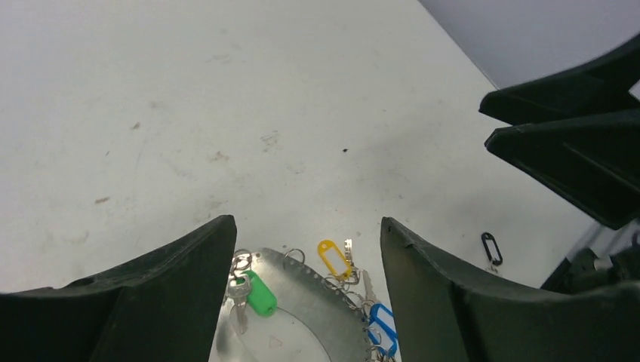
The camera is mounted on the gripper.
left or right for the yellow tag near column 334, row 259 right
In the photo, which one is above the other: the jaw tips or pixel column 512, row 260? the jaw tips
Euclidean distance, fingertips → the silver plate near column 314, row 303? 21.5cm
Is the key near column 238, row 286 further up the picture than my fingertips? no
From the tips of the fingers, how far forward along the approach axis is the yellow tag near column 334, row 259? 8.6cm
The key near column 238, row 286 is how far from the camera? 31.9cm
